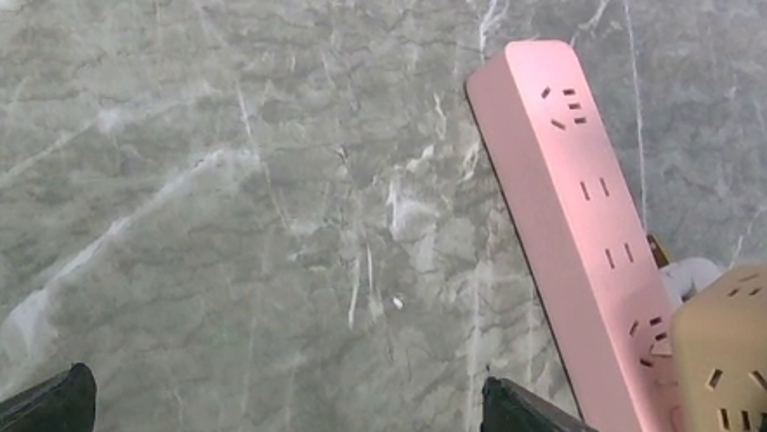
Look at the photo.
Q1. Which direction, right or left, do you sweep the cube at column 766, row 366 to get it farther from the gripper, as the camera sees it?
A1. right

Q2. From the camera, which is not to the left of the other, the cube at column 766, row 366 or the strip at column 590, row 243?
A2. the cube

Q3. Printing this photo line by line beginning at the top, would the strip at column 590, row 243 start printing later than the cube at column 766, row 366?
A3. no

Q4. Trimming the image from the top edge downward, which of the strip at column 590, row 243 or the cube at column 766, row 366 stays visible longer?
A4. the cube

